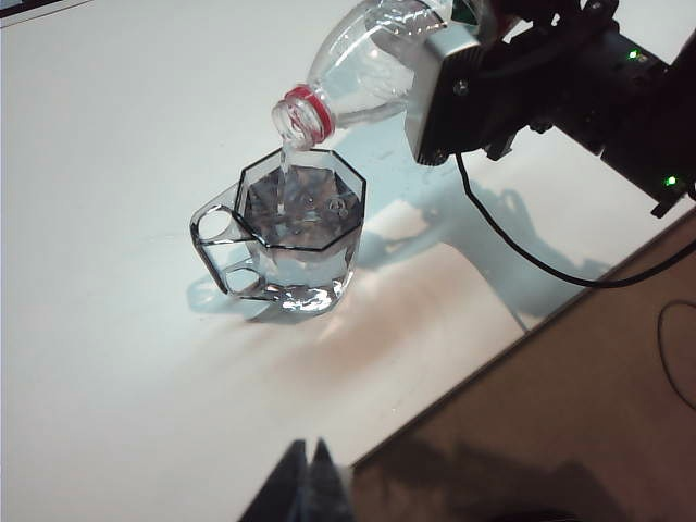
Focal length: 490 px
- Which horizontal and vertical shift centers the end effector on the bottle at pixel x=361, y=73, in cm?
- 1 centimeter right, then 4 centimeters up.
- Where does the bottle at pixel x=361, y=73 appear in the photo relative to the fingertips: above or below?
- In the photo, the bottle at pixel x=361, y=73 is above the fingertips.
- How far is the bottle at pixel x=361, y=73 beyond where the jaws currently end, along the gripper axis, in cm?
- 22 centimeters.
